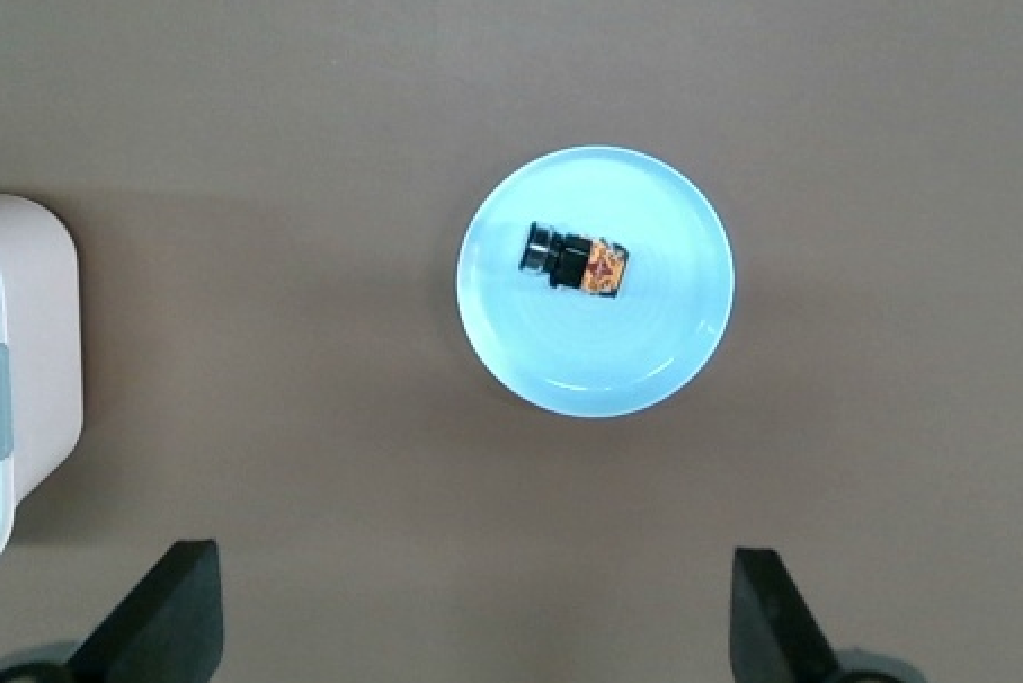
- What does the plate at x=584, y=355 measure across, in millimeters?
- 185 mm
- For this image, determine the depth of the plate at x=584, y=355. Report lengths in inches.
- 23.9 in
